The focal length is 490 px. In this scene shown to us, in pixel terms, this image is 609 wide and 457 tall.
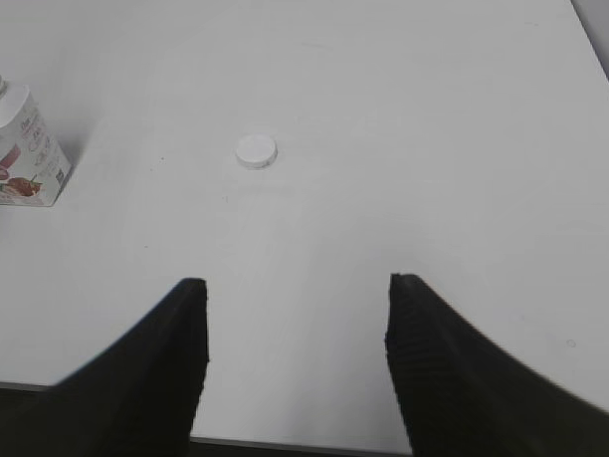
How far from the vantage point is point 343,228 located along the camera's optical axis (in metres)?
0.42

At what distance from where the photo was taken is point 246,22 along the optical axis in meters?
0.62

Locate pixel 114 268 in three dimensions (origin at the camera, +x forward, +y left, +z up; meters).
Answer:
(0.401, 0.154, -0.032)

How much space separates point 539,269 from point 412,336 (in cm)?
34.1

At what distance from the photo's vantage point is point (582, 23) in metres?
0.62

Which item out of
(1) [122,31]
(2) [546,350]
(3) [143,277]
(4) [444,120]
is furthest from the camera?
(1) [122,31]

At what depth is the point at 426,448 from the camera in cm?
9.6

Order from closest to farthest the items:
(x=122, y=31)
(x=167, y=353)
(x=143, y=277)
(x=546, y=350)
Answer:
(x=167, y=353), (x=546, y=350), (x=143, y=277), (x=122, y=31)

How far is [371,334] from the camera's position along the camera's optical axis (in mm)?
367

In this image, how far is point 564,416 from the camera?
0.07 metres

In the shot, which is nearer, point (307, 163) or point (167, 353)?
point (167, 353)

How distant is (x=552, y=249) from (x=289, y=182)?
0.23 m

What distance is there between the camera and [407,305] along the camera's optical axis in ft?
0.34

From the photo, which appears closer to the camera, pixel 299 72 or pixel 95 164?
pixel 95 164

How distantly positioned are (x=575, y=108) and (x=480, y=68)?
111 mm

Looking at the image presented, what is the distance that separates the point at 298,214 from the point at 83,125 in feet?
0.82

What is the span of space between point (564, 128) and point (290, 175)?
28.5 centimetres

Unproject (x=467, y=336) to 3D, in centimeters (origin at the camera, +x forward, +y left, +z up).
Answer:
(9.0, -3.0, -1.9)

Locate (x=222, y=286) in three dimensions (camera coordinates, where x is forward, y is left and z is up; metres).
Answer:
(0.391, 0.065, -0.046)

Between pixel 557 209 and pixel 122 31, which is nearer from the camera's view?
pixel 557 209

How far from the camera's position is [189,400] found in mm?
105

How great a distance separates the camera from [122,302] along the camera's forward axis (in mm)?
383

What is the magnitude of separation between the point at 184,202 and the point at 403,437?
263mm
